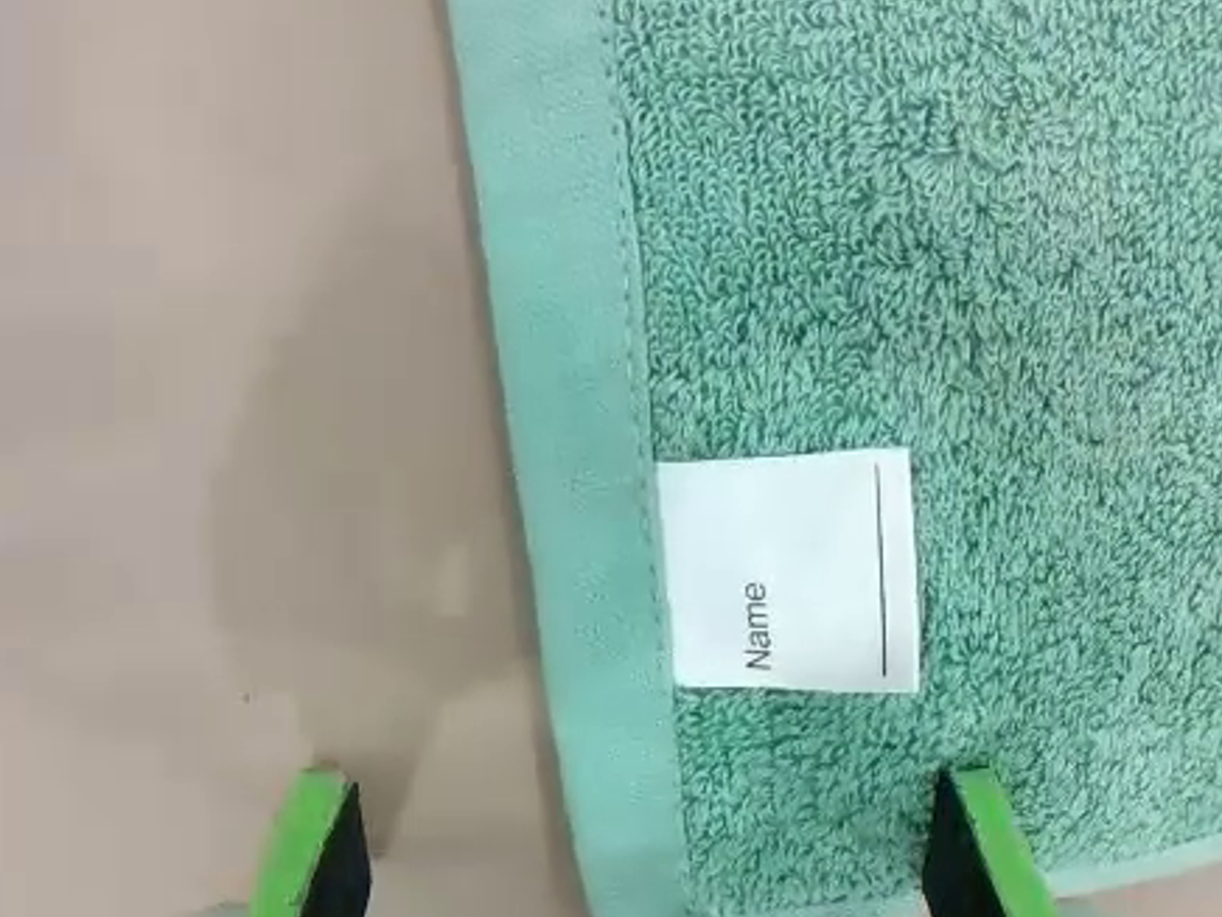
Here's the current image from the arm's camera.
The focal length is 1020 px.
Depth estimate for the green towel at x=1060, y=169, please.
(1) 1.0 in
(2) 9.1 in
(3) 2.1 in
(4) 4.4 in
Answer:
(4)
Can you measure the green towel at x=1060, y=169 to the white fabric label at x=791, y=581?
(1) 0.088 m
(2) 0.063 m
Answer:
(2)
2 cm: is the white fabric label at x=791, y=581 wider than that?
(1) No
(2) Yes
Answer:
(2)
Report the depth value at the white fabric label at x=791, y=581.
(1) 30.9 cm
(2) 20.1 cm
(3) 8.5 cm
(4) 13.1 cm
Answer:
(4)
